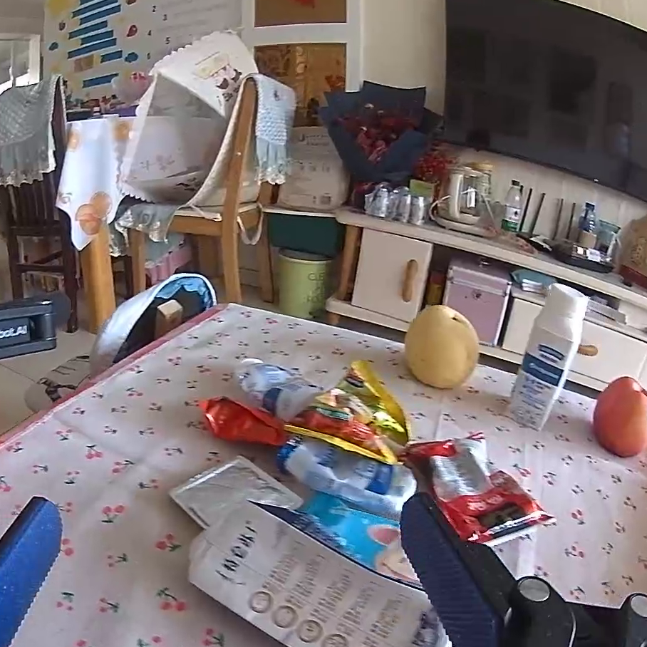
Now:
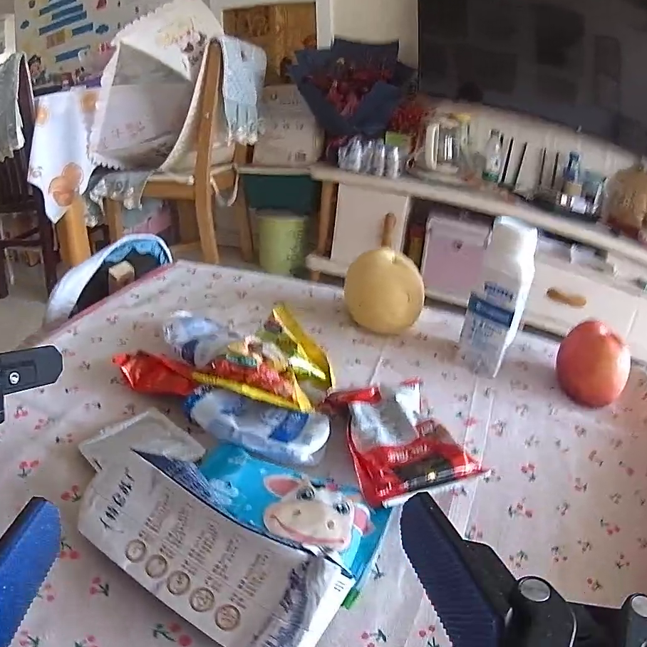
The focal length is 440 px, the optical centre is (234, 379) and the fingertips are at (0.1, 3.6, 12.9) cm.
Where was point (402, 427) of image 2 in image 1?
[477, 478]
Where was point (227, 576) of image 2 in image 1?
[359, 622]
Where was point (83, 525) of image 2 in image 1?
[195, 577]
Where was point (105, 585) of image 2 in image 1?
[220, 636]
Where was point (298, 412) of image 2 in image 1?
[385, 463]
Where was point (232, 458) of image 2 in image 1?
[333, 509]
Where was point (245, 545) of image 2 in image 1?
[380, 592]
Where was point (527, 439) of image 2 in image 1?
[574, 487]
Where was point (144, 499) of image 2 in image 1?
[268, 551]
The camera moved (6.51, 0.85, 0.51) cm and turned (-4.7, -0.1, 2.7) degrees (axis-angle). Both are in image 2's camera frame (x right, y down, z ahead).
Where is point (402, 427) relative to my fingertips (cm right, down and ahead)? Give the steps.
Match in image 1: (477, 478)
Lens distortion: too large to triangulate
Estimated depth ≈ 26.8 cm
Right of the camera ≈ 10.8 cm
Down from the camera ≈ 3.0 cm
Offset = (right, down, depth) - fingertips = (10.8, 3.0, 26.8) - (0.1, 3.6, 12.9) = (10.7, -0.6, 13.9) cm
Between the fingers? no
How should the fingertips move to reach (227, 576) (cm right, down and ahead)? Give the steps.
Match in image 1: (359, 622)
Lens distortion: too large to triangulate
Estimated depth ≈ 17.5 cm
Right of the camera ≈ -0.3 cm
Down from the camera ≈ 8.4 cm
Offset = (right, down, depth) - fingertips = (-0.3, 8.4, 17.5) - (0.1, 3.6, 12.9) = (-0.4, 4.8, 4.6) cm
Between the fingers? no
